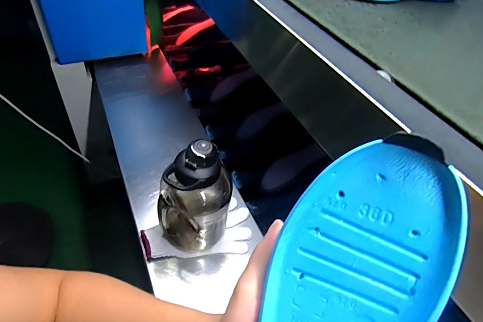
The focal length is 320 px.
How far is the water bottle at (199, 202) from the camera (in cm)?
57.5
